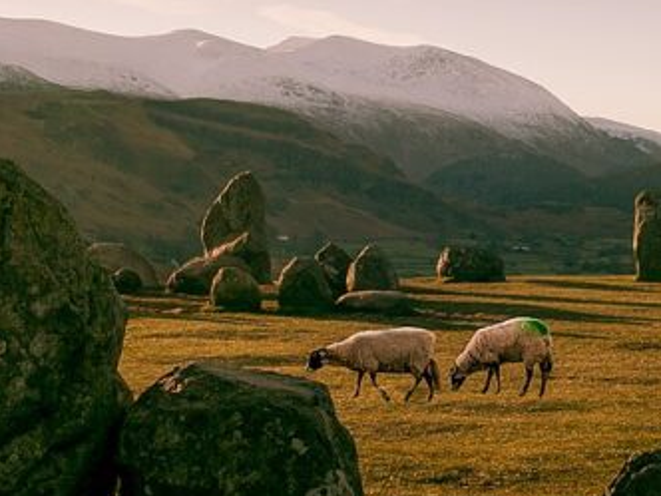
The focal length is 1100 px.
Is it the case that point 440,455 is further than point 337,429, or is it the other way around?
point 440,455

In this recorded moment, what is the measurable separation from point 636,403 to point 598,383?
255cm

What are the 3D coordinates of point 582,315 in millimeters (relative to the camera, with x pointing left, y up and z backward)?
(-8625, -2320, -37176)

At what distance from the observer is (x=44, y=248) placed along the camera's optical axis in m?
14.3

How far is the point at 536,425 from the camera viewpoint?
2042 centimetres

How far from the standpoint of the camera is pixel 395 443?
1916cm

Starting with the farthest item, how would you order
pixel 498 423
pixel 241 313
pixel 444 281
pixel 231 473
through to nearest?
pixel 444 281 > pixel 241 313 > pixel 498 423 > pixel 231 473

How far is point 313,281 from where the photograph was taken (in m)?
39.7

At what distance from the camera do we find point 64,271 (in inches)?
560

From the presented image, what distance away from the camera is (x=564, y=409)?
858 inches

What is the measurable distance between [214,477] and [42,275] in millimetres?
3322

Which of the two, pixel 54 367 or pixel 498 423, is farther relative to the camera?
pixel 498 423

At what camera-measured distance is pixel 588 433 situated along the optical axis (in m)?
19.5

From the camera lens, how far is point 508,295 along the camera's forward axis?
44.6m

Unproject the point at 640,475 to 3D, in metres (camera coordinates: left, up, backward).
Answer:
(-3.72, -2.71, -13.15)

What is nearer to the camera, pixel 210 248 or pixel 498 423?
pixel 498 423

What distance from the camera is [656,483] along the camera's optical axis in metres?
13.0

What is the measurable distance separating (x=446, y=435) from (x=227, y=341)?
1360 cm

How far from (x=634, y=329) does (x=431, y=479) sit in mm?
18232

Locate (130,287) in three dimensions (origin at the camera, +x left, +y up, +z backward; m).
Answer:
(7.85, -1.50, -46.25)

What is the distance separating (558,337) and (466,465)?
51.0 ft

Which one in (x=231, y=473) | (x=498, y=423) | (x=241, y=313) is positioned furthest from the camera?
(x=241, y=313)

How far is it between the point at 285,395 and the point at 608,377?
46.2ft
